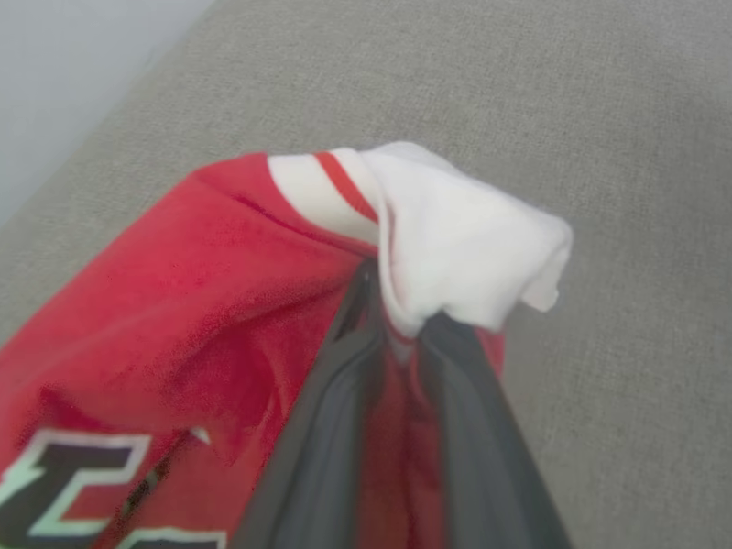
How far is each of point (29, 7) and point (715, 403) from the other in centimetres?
55.3

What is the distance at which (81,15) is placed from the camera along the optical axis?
41.5 centimetres

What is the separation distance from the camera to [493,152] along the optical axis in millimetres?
247

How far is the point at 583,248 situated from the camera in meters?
0.21

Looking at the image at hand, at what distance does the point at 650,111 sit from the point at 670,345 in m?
0.15

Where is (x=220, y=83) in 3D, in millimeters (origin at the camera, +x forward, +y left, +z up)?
(307, 99, 130)

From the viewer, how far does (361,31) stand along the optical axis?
0.32 m

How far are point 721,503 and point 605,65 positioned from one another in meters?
0.26

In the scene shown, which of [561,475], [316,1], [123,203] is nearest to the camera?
[561,475]

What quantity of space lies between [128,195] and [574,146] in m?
0.26

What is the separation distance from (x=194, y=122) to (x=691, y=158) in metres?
0.30

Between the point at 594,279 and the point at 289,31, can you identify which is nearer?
the point at 594,279

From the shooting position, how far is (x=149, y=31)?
476 mm

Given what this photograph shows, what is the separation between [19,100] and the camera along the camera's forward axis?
0.40 metres

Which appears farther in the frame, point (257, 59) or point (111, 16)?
point (111, 16)

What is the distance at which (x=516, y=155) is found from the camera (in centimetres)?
24.6

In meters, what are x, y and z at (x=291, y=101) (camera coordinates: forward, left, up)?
(0.285, 0.048, 0.111)

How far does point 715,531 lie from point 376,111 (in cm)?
26.3

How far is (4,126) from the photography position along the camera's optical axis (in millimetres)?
405

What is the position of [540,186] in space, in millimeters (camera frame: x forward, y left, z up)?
(234, -95, 48)

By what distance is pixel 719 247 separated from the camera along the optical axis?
212 millimetres

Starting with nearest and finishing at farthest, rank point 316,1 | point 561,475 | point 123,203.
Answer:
point 561,475, point 123,203, point 316,1

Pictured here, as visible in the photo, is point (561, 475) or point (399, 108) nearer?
point (561, 475)
